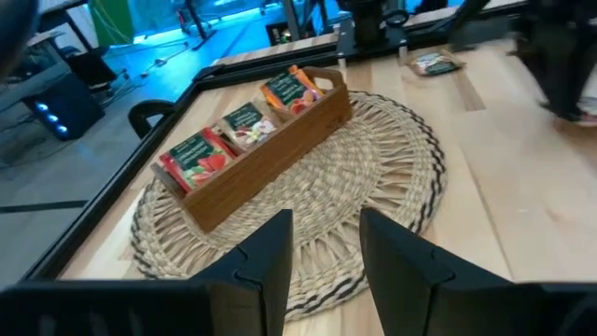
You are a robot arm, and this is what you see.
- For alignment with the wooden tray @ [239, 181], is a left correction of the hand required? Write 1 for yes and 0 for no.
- 1
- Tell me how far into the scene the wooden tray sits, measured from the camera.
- around 322 mm
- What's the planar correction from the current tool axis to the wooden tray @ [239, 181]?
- left 76 mm, then down 65 mm
